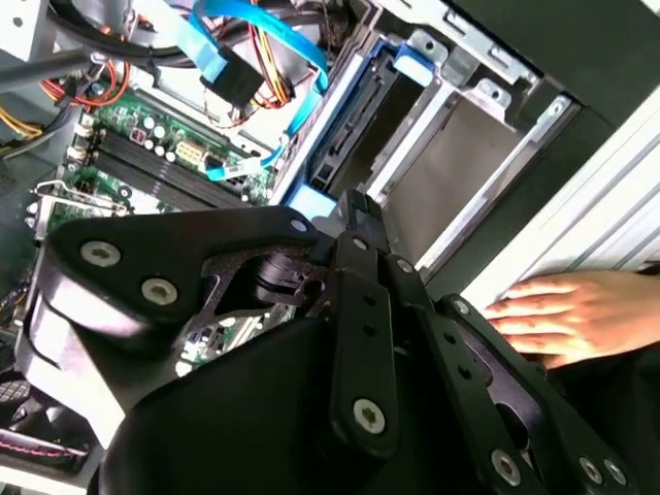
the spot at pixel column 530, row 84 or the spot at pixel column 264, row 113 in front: spot at pixel column 530, row 84
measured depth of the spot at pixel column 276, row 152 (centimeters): 27.7
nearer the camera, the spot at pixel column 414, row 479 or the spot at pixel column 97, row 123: spot at pixel column 414, row 479
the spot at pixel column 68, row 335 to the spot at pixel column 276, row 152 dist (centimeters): 22.2
